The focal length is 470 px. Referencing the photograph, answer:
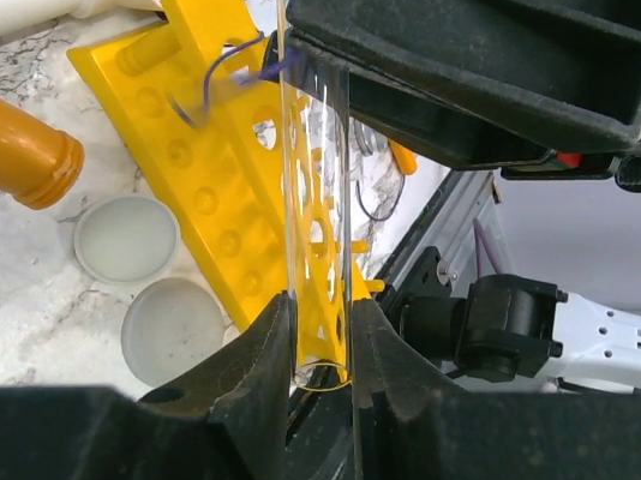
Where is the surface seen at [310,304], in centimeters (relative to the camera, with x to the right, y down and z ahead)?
(-0.3, 1.7, 12.6)

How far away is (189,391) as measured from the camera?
0.08 m

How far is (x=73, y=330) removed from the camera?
0.807 feet

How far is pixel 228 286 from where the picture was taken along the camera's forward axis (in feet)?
0.99

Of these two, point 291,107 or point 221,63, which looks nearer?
point 291,107

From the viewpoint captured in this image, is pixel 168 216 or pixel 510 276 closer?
pixel 168 216

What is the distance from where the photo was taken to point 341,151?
122 mm

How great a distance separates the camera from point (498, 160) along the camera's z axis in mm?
151

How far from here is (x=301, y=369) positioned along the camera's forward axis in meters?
0.13

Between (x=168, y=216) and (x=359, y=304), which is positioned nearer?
(x=359, y=304)

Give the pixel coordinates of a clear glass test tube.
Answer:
[315,196]

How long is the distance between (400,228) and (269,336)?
39.7cm

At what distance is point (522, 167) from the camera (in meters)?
0.15

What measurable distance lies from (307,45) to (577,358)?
0.34 meters

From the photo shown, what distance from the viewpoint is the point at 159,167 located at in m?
0.27

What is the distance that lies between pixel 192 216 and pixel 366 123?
15.8 centimetres

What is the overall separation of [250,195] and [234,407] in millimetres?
261

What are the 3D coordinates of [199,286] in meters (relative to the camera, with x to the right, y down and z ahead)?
(-0.075, 0.029, 0.297)
